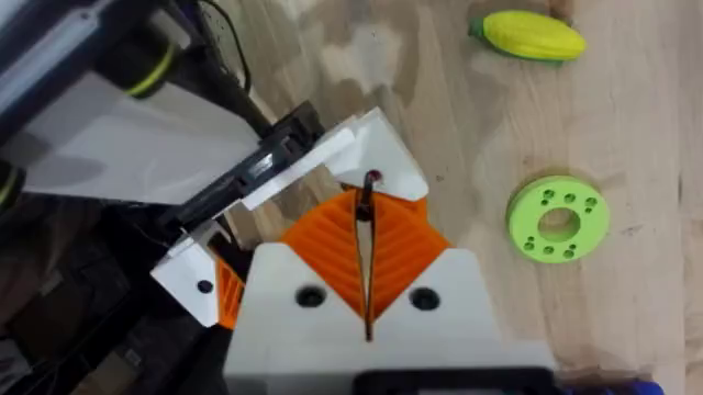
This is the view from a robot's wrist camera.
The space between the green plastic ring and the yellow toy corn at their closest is 4.1 in.
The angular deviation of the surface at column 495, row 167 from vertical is 90°.
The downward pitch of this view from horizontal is 64°.
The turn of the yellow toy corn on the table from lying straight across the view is 13°.
